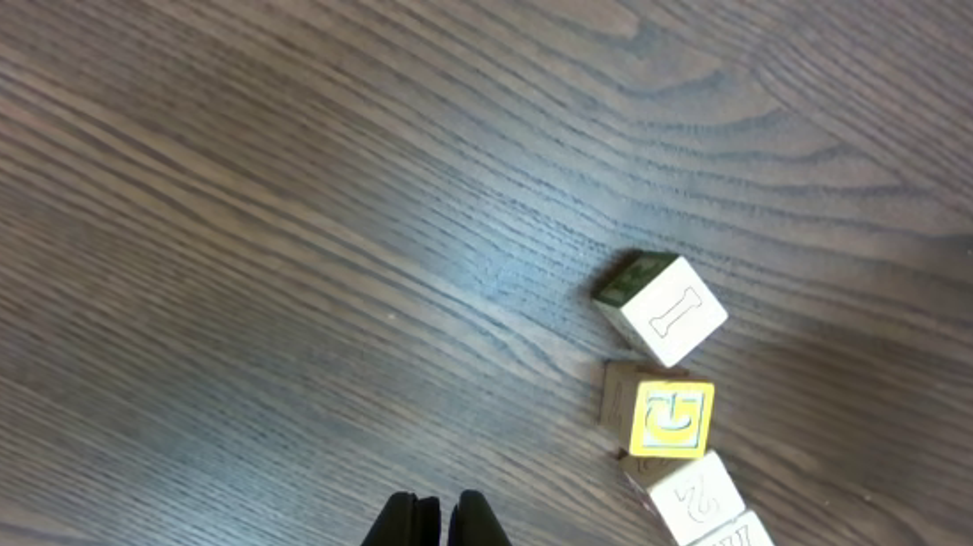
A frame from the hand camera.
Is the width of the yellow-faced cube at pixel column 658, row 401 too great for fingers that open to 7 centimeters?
no
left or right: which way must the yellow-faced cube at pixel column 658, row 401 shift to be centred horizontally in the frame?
left
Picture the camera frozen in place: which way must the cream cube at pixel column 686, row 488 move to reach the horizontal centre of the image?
left
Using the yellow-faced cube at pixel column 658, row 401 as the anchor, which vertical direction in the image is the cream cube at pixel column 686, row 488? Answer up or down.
down
